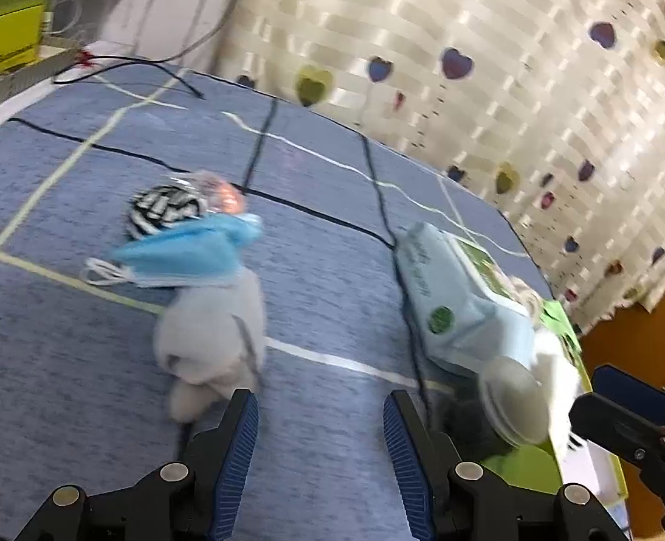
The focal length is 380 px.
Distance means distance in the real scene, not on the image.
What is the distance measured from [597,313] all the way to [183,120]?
1163mm

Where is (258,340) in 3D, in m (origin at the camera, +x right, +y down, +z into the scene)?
(-0.040, 0.037, 0.196)

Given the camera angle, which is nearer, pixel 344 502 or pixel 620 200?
pixel 344 502

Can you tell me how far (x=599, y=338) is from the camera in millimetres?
969

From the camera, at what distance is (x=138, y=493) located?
0.06 meters

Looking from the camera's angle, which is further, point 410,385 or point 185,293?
point 410,385

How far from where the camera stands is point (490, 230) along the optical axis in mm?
610

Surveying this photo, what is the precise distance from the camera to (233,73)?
0.54 m

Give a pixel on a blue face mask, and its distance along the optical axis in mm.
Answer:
(183, 258), 182 mm

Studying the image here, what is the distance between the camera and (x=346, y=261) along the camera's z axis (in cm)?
33.6

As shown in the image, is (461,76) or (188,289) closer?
(188,289)

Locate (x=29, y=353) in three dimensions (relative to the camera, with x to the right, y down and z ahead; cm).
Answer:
(-16.2, 4.1, 14.8)

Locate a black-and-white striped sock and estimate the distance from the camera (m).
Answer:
[165,209], 0.239 m

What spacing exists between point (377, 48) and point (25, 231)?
0.57m

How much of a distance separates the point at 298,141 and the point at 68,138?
293 mm

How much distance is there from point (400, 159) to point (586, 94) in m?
0.45

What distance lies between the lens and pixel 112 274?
20.9 cm

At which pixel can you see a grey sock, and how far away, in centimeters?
(214,339), 17.0 centimeters

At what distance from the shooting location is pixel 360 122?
2.064 ft

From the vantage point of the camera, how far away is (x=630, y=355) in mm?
853
